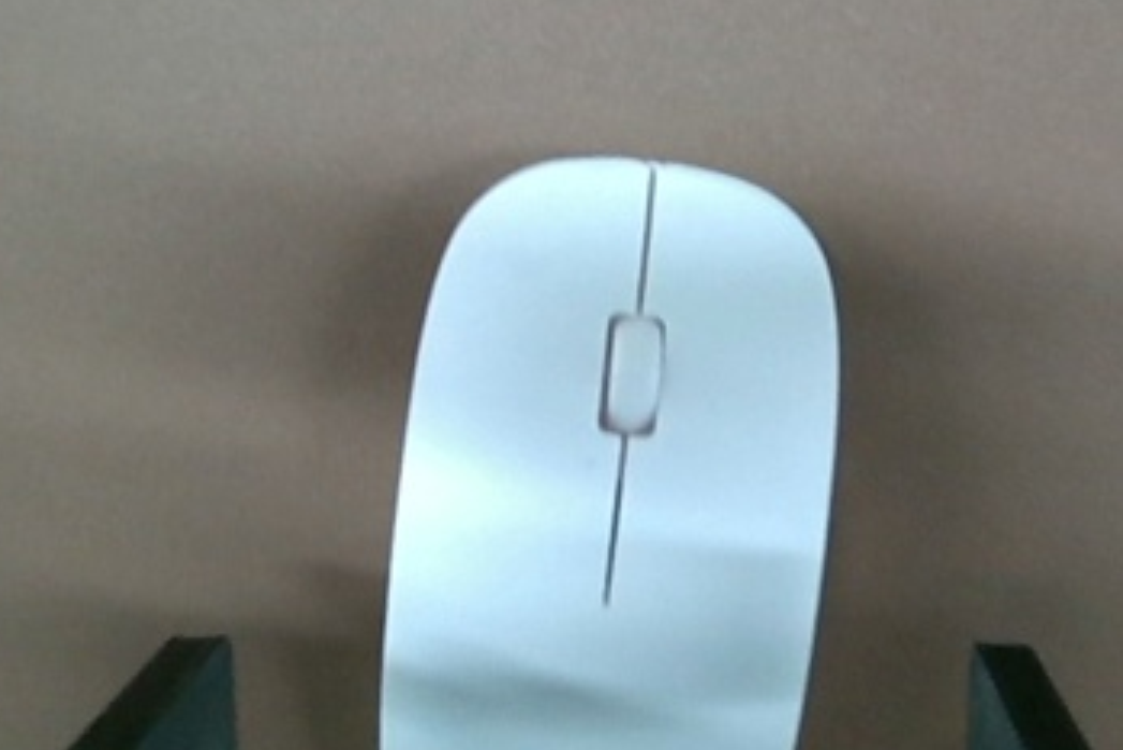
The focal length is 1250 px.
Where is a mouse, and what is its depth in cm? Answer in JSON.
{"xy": [619, 452], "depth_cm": 16.8}
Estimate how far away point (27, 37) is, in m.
0.174
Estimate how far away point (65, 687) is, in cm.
18.9
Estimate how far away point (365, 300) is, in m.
0.182
